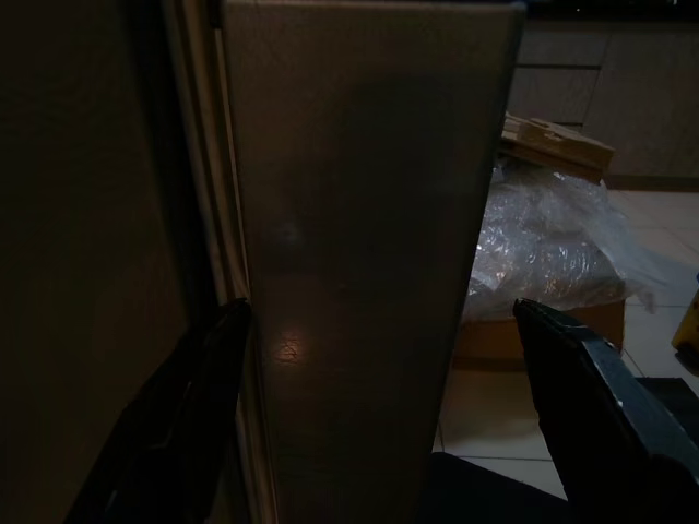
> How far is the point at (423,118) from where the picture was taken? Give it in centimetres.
8.1
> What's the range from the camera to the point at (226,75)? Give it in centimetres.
7.9
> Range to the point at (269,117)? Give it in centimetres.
8.1
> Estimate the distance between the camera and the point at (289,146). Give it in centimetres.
8.3
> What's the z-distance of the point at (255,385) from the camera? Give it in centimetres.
12.2
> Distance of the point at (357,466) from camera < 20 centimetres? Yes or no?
yes
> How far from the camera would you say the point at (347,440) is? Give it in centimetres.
13.6
